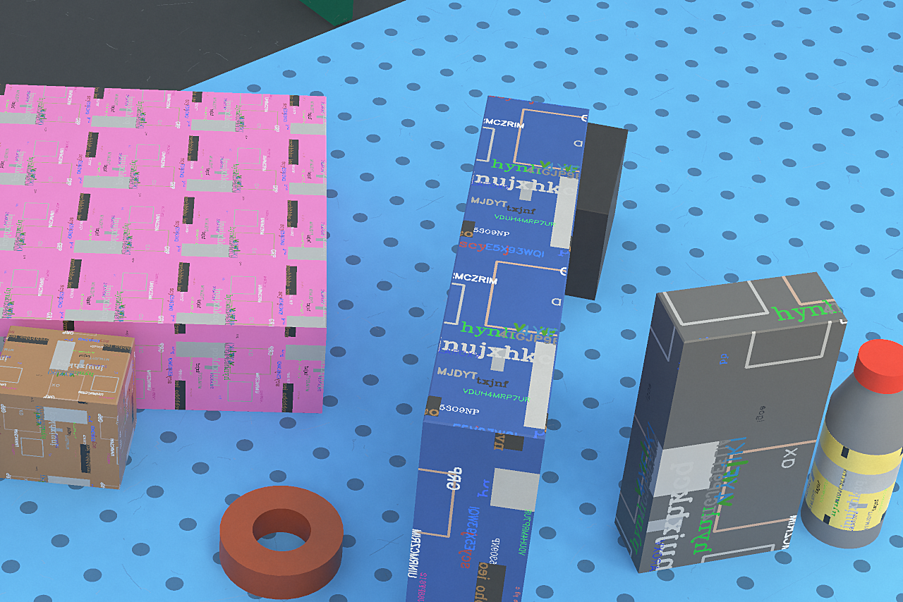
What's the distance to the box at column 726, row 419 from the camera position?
Roughly 113.6 centimeters.
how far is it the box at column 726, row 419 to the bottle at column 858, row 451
Around 9.1 centimeters.
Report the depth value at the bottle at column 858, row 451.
Its depth is about 118.0 centimeters.
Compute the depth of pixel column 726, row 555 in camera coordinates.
That's 121.1 centimeters.
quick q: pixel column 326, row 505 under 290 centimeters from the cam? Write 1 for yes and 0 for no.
1
